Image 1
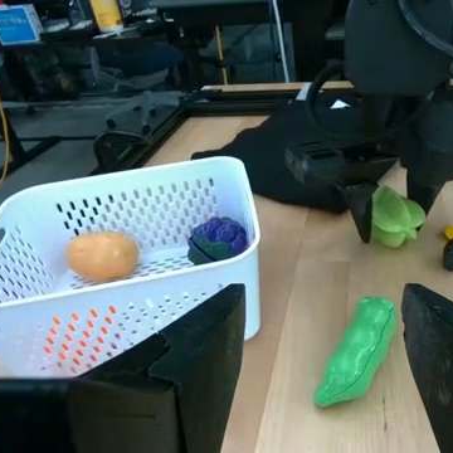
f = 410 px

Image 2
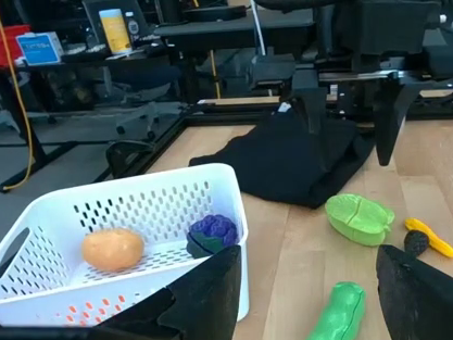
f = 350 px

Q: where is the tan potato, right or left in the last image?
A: left
